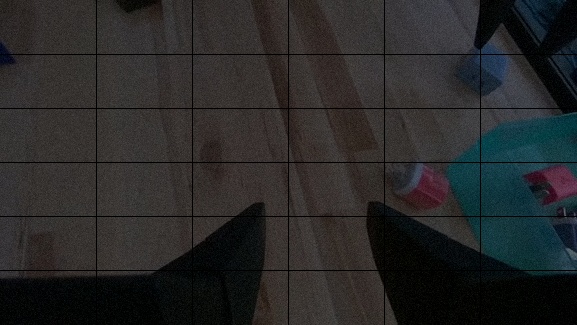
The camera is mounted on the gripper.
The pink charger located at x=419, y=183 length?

It comes to about 5.2 centimetres.

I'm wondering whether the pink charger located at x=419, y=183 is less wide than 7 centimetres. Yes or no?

yes

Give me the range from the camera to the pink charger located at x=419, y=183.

Maybe 23.8 centimetres.

